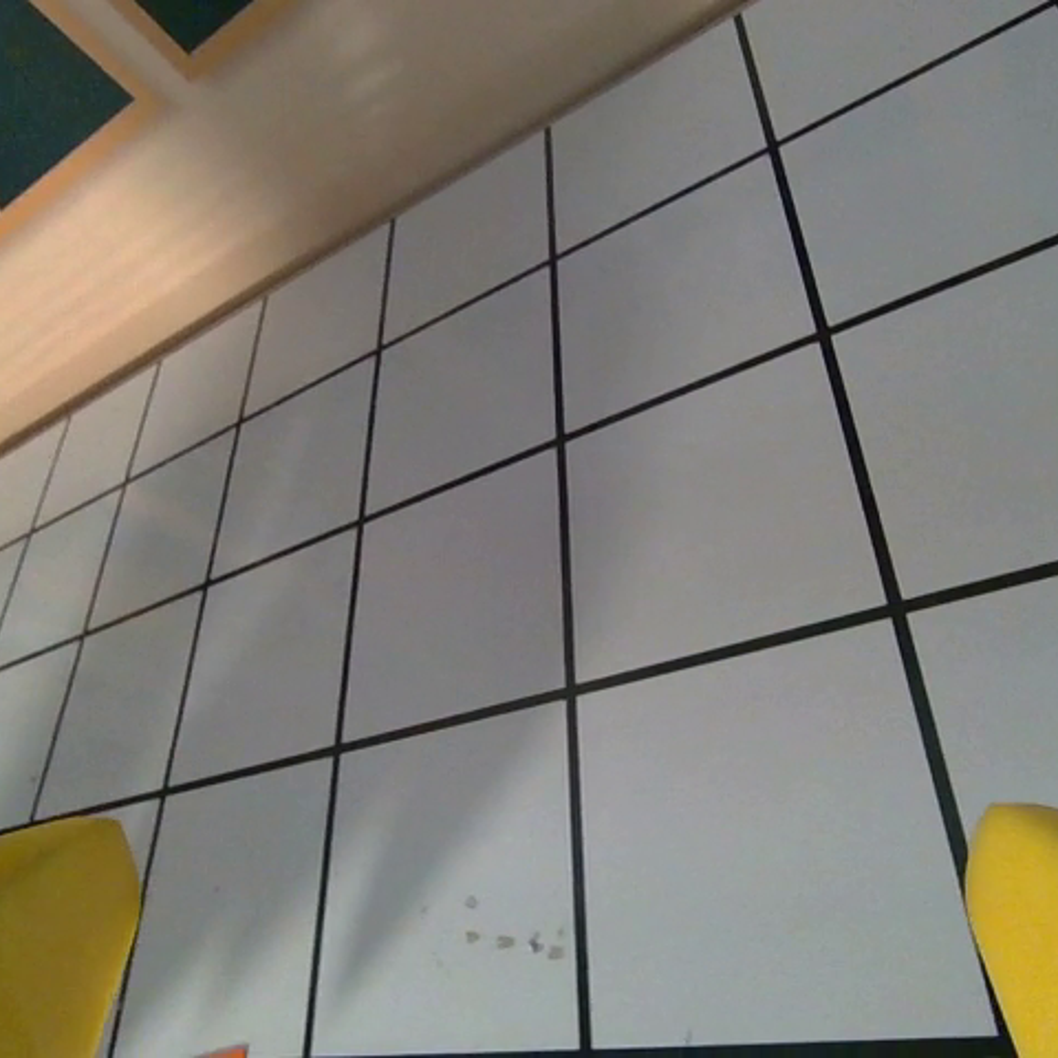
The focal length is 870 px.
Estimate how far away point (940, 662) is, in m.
0.22
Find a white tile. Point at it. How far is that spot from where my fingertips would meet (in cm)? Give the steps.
Where the fingertips would meet: pixel (545, 859), depth ≈ 9.3 cm
White tile: pixel (774, 882), depth ≈ 21.5 cm
Forward = object depth − fingertip depth = 21.5 − 9.3 = 12.2 cm
Right of the fingertips ≈ 6.0 cm
Down from the fingertips ≈ 5.1 cm
Straight-line distance = √(forward² + right² + down²) = √(12.2² + 6.0² + 5.1²) = 14.5 cm
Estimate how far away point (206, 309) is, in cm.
57.0
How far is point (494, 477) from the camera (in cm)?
33.8
